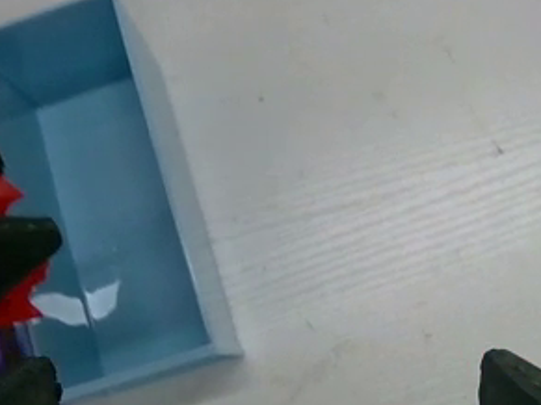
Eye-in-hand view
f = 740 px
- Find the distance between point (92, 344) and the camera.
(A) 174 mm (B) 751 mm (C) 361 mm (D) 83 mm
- (C) 361 mm
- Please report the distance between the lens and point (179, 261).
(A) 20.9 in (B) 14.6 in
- (B) 14.6 in
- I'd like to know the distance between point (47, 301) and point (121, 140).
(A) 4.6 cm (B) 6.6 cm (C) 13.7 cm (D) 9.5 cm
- (D) 9.5 cm
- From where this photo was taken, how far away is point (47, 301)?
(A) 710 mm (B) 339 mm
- (B) 339 mm
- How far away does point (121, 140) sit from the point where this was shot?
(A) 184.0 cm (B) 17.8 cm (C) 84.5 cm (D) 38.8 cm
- (D) 38.8 cm
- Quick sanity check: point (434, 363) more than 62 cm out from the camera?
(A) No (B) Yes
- (A) No
